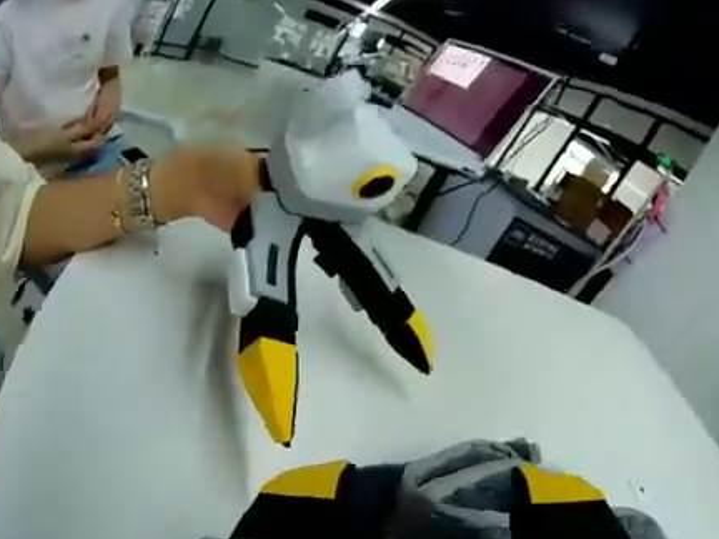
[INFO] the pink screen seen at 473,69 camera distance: 2 ft
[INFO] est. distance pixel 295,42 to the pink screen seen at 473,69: 18 ft
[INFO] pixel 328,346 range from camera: 1 ft
